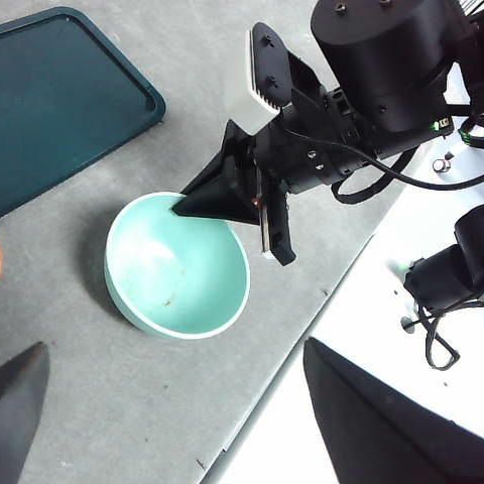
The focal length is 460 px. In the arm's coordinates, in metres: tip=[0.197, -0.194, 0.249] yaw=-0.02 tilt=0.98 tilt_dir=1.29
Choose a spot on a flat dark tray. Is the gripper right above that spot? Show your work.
Flat dark tray: at (10, 106)
Going straight down, the gripper lands at: (57, 466)
Error right in the image ≈ -0.085 m
Error up in the image ≈ 0.284 m
Image right, in the arm's axes = (cos(yaw), sin(yaw)) = (cos(-0.02), sin(-0.02)) = (1.000, -0.020)
Image up, in the arm's axes = (-sin(yaw), cos(yaw)) = (0.020, 1.000)
Move = error right × image right + error up × image up = -0.085 × (1.000, -0.020) + 0.284 × (0.020, 1.000) = (-0.079, 0.286) m
Target = tip + move = (0.197, -0.194) + (-0.079, 0.286) = (0.118, 0.092) m
Distance to move = √((-0.079)² + 0.286²) = 0.297 m
Lined up (within 0.02 m)? 0.297 ≥ 0.02, so no
